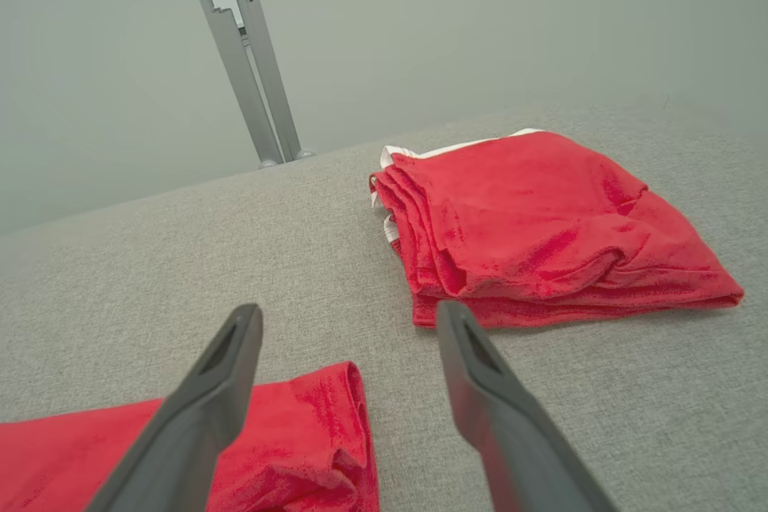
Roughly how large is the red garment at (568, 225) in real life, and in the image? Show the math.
Actual size ≈ 15.3 cm
Opposite edges: (394, 243), (681, 214)
Size in pixels = √((681 - 394)² + (243 - 214)²) = 288 px
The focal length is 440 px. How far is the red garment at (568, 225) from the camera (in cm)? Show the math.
Depth = focal length × actual size / size in pixels = 440 × 15.3 / 288 = 23.4 cm
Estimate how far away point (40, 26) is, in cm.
59.1
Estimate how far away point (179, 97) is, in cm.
66.9
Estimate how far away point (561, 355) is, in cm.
22.1
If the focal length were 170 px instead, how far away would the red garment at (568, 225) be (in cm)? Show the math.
Depth = focal length × actual size / size in pixels = 170 × 15.3 / 288 = 9.0 cm
